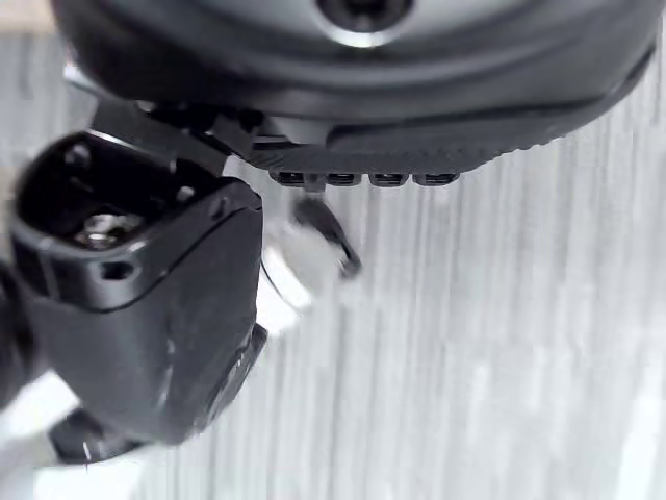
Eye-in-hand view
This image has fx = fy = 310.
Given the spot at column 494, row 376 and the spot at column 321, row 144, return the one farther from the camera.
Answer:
The spot at column 494, row 376.
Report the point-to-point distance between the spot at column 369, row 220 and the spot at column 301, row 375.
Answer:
34.6 centimeters.
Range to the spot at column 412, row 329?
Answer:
64.0 centimeters.
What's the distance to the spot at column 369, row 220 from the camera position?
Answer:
61.5 centimeters.
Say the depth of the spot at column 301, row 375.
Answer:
64.8 centimeters.
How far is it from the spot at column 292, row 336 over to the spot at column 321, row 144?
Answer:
61.0 centimeters.
